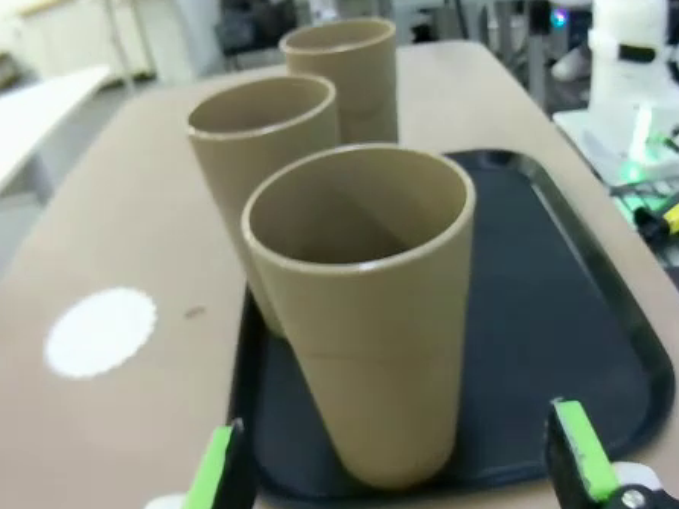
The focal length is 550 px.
1. How far into the scene is the surface at [210, 363], counting from the camera? Use m. A rough figure will do. Digits only.
0.37
2. What's the distance from my viewpoint to the small thin white round coaster located at [101, 331]? Use m. A rough figure will do. Digits only.
0.41
3. So how far away from us is the surface at [401, 419] in this picture? Use m. A rough figure will do. Digits only.
0.23
4. Could you check if the surface at [501, 471] is closer to the camera than 0.59 m?
yes
5. Which is farther away in this picture, the surface at [178, 291] or the surface at [110, 435]?
surface at [178, 291]
6. Estimate the distance between the camera and the surface at [102, 99]. Use m. A rough figure will do. Digits only.
3.55
